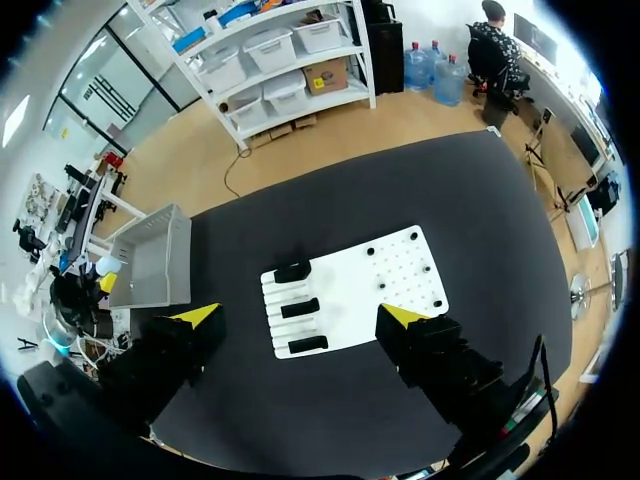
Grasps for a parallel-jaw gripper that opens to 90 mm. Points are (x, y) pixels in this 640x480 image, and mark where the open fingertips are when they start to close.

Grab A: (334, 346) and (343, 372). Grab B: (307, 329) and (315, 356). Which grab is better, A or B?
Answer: B

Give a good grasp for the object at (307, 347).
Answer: [[308, 331], [313, 355]]

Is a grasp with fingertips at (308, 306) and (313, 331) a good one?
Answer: No

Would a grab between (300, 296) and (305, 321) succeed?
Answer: Yes

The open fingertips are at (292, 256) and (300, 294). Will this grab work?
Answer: Yes

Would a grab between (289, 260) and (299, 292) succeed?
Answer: Yes

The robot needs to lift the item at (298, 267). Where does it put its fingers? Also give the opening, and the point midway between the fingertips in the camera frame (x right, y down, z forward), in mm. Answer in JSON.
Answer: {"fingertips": [[293, 261], [299, 288]], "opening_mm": 48, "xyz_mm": [-20, 70, 350]}

